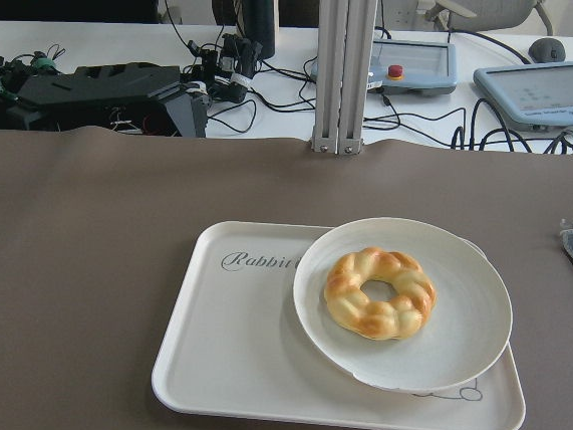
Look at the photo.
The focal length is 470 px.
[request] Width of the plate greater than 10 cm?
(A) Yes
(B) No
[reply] A
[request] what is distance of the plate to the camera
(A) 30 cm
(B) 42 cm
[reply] B
